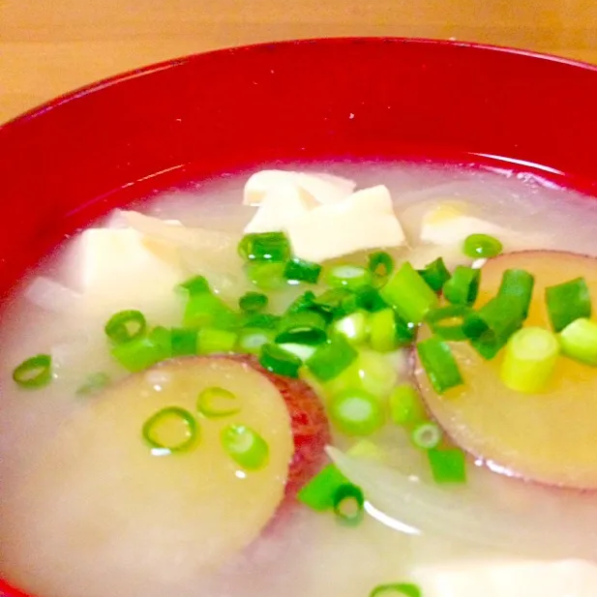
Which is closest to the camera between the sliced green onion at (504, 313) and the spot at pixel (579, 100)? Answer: the sliced green onion at (504, 313)
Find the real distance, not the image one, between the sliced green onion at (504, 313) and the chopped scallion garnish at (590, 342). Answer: around 0.013 meters
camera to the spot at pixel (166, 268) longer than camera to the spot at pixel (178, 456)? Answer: yep
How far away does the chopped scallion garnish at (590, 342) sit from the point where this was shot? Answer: around 0.182 meters
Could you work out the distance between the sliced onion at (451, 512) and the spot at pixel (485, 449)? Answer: around 0.010 meters
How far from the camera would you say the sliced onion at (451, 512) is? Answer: around 0.175 meters
